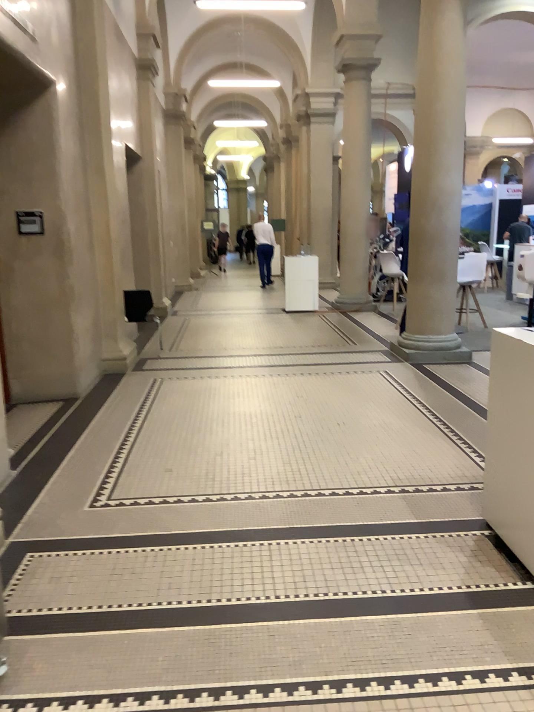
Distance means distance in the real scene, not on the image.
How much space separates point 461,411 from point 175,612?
9.53 ft

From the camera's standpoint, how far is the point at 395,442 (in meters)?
4.02

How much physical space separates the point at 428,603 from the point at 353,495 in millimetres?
1000

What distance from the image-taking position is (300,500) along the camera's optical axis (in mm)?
3229

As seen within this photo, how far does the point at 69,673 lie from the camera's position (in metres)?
2.00

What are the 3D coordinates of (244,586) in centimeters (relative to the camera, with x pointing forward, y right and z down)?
(245, -9, 99)

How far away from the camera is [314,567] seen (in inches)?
102

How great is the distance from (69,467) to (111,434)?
0.58m

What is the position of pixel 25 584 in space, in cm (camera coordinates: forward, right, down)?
(250, -102, 100)

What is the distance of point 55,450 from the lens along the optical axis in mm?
3992

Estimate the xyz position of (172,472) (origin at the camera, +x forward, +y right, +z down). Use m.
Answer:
(3.61, -0.57, 0.76)

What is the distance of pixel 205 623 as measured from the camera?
225 cm

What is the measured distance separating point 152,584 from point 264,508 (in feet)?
2.66

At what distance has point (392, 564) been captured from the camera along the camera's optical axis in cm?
260

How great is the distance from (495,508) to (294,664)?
1.31 meters

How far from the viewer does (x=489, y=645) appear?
2096mm

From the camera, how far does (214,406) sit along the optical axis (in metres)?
4.86
